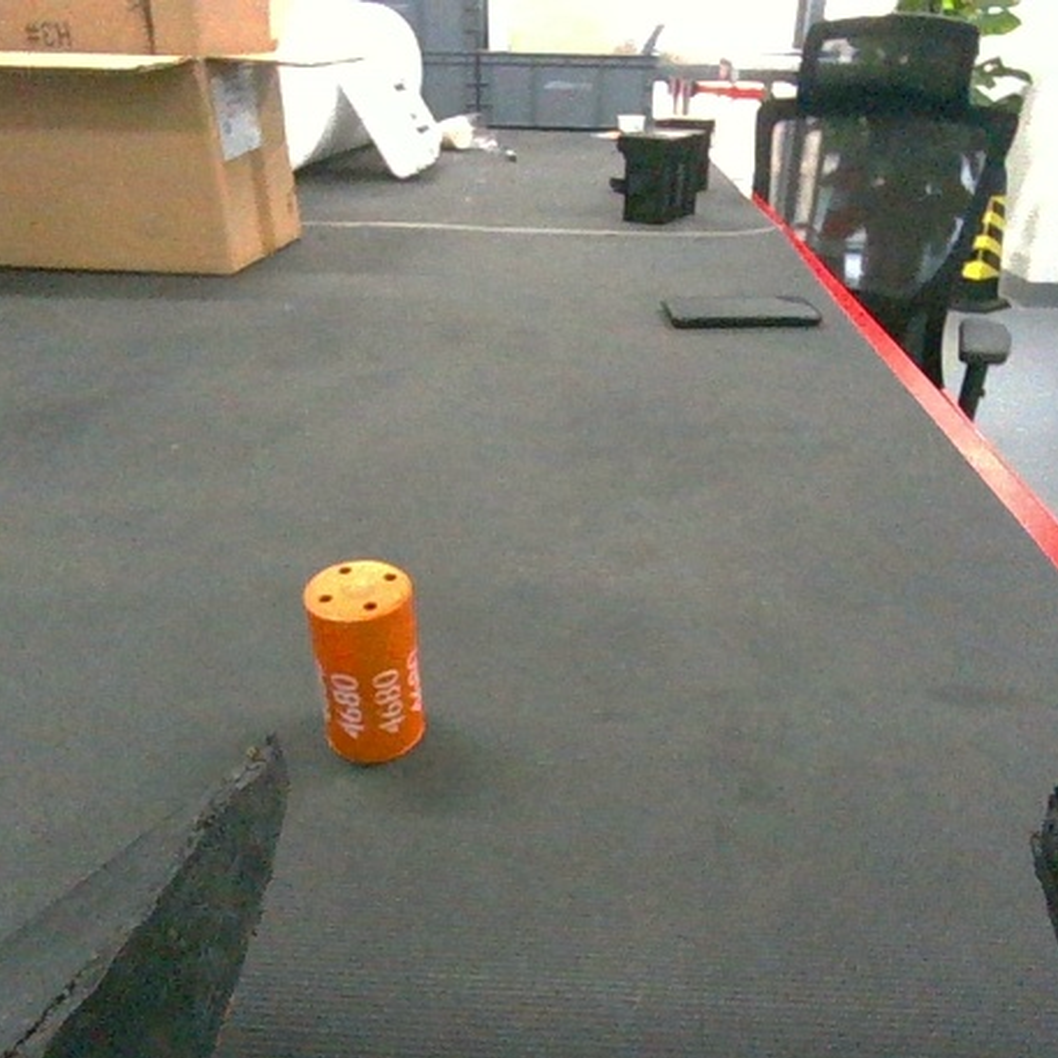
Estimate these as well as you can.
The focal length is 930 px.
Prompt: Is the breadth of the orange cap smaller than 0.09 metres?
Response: yep

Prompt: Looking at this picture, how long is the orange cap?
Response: 0.09 metres

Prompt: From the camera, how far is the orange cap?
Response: 0.38 metres

